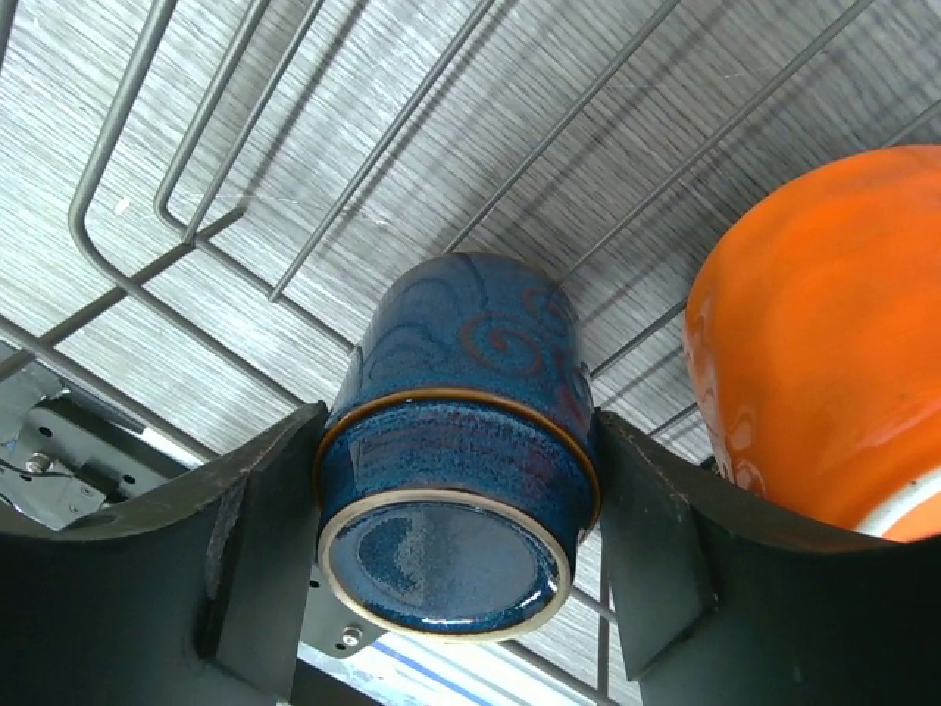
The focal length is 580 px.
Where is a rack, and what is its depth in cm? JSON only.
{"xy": [197, 236], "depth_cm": 16.9}
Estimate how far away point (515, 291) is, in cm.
14.8
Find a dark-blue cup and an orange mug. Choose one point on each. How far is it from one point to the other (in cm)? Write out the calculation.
Dark-blue cup: pixel (456, 478), depth ≈ 10.5 cm
Orange mug: pixel (812, 341), depth ≈ 10.2 cm
Difference across the image ≈ 6.8 cm
Depth difference = 10.5 - 10.2 = 0.3 cm
Distance = √(difference across the image² + depth difference²) = √(6.8² + 0.3²) = 6.8 cm
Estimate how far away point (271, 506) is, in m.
0.10
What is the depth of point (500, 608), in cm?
12.2
